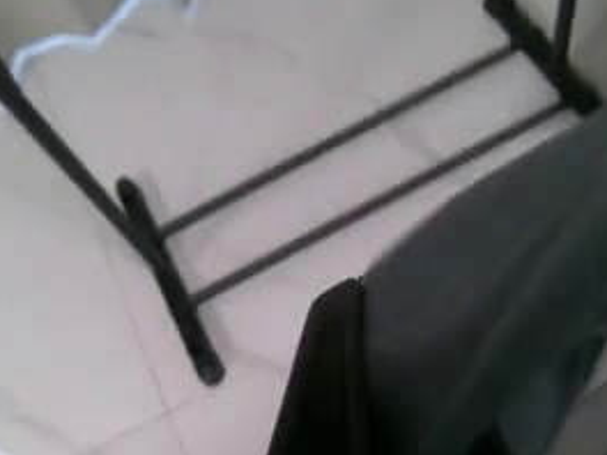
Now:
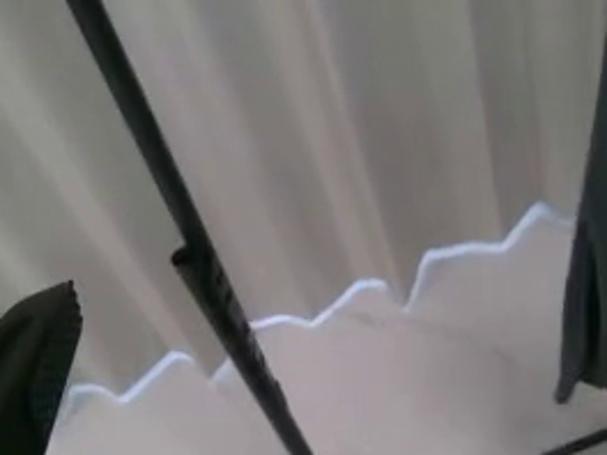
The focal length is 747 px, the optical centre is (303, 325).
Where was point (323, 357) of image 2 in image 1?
[104, 76]
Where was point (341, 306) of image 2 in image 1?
[121, 20]
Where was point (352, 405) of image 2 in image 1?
[139, 120]
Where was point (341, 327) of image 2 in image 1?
[122, 42]
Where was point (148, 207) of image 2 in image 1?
out of view
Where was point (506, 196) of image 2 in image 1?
out of view
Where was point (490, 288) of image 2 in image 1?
out of view
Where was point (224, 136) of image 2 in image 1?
out of view
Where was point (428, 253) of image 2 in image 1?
out of view
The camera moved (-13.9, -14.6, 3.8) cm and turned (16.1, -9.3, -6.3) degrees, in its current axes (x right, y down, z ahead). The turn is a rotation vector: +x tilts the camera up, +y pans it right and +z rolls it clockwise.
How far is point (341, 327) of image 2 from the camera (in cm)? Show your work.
Match in image 1: (122, 42)
Lens distortion: small
Corrected for the turn = (122, 42) rotated by (-16.1, 9.3, 6.3) degrees = (273, 258)
Shift in y = 258 - 327 = -69 px
Pixels from centre = 258 - 325 = -67 px
Depth = (focal length * move down - pixels from centre * move ahead) / shift = (747 * (-14.6) - (-67) * 3.8) / (-69) = (-10906.2 - (-254.6)) / (-69) = -10651.6 / (-69) = 154.4 cm
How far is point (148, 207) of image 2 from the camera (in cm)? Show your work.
Match in image 1: out of view, so can't triangulate
Depth ~ 127.0 cm
